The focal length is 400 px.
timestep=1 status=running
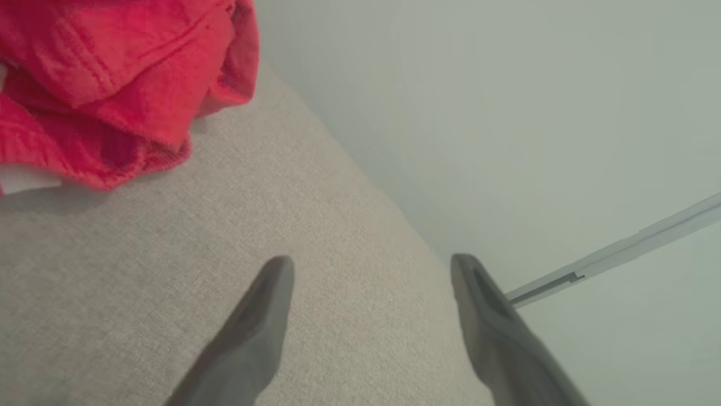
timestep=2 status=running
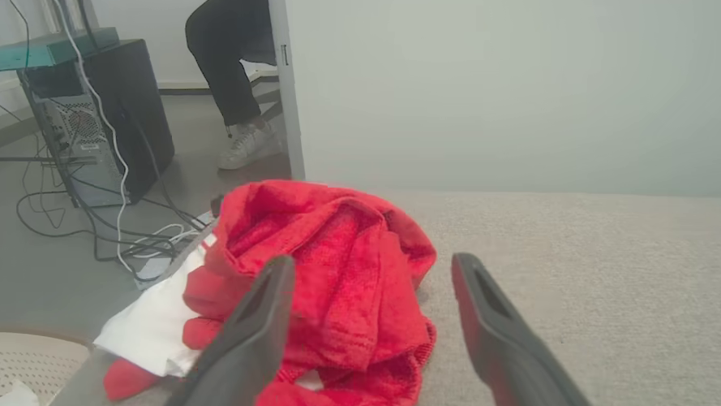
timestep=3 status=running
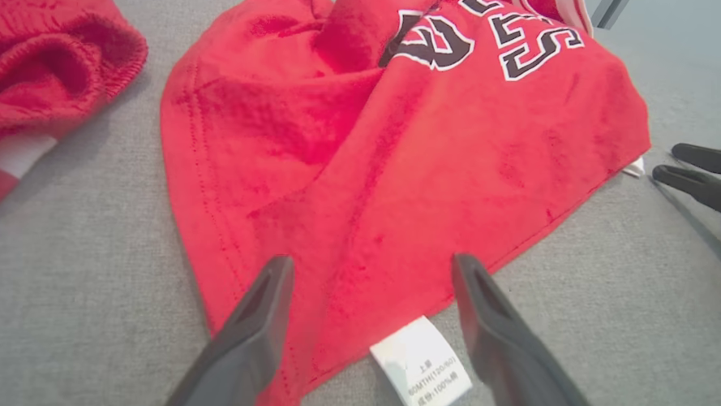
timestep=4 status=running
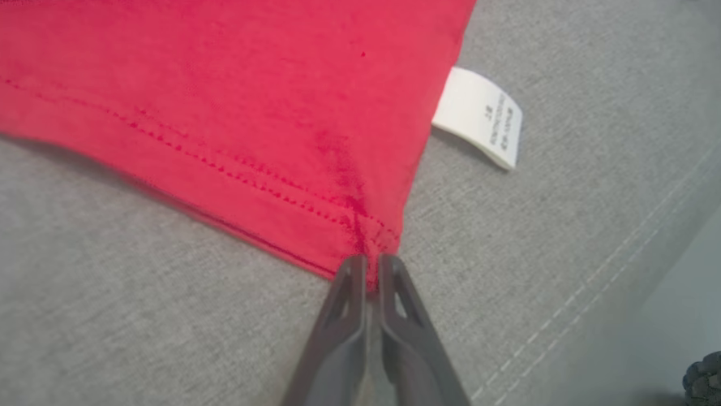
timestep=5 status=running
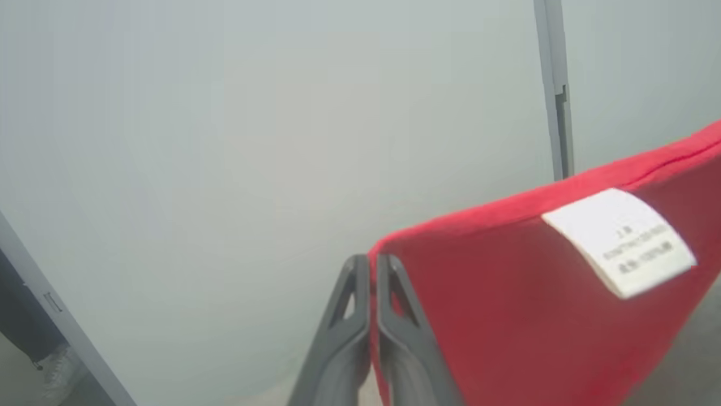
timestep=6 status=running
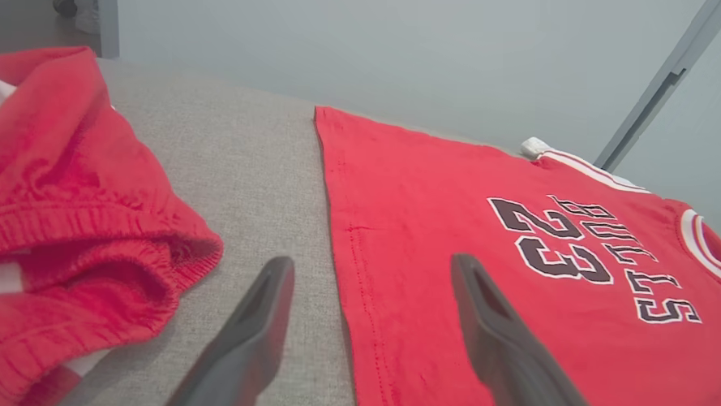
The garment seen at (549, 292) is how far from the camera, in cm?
26.4 centimetres or so.

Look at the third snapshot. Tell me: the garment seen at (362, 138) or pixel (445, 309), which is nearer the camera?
Pixel (445, 309).

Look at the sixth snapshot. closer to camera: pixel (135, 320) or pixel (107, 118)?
Pixel (135, 320) is closer to the camera.

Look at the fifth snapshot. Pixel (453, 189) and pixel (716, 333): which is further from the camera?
I think pixel (453, 189).

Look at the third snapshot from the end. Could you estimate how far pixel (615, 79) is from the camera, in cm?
I'd estimate 16.7 centimetres.

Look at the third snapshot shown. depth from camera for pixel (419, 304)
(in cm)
Roughly 15.6 centimetres.

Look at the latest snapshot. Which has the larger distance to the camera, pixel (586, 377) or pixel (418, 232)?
I think pixel (418, 232).

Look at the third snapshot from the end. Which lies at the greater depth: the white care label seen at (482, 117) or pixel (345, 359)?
the white care label seen at (482, 117)

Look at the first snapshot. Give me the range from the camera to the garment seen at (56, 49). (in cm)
It's about 14.9 centimetres away.

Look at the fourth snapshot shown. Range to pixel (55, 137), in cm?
It's roughly 9.6 centimetres from the lens.

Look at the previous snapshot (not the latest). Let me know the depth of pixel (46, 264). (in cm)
The depth is 59.8 centimetres.

